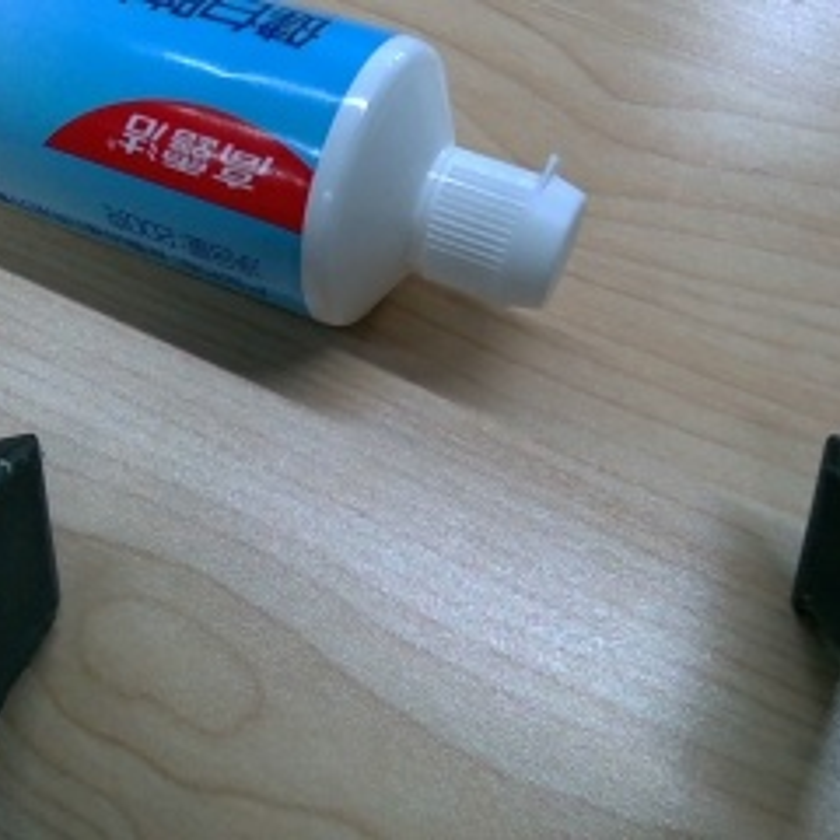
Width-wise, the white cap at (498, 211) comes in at 1.8 centimetres.
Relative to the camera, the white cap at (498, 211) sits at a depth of 9.1 centimetres.
